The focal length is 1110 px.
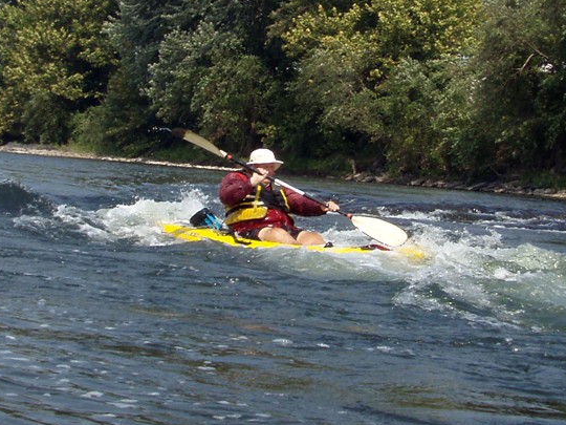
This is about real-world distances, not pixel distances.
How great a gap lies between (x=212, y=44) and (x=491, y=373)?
105 feet

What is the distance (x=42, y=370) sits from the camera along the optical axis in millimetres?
6389

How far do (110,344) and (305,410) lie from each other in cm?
180

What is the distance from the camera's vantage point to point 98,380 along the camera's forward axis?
247 inches

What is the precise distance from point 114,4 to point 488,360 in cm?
4264

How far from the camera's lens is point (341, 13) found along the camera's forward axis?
37249 millimetres

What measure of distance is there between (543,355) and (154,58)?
114 ft

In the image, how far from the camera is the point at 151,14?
133 ft

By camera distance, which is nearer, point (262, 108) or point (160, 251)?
point (160, 251)

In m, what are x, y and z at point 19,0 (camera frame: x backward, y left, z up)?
(-49.08, 11.62, 9.33)

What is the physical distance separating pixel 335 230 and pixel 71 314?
7.88 metres

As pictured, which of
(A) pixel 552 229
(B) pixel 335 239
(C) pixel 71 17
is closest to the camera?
(B) pixel 335 239

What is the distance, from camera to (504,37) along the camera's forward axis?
28.7m

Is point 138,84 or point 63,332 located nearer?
point 63,332

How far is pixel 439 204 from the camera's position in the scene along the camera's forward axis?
22221mm

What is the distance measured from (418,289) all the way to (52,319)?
337 centimetres

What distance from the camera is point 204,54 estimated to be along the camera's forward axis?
3816 centimetres

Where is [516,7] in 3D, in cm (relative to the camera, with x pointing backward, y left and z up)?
(-2934, -621, 544)

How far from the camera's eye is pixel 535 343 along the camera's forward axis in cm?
775

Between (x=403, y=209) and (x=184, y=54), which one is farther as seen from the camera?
(x=184, y=54)

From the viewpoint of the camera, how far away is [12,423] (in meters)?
5.40

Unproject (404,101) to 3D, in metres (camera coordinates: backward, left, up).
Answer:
(-33.04, -3.61, 3.31)

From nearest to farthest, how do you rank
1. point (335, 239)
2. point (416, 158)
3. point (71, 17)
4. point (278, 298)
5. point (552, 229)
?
point (278, 298) → point (335, 239) → point (552, 229) → point (416, 158) → point (71, 17)
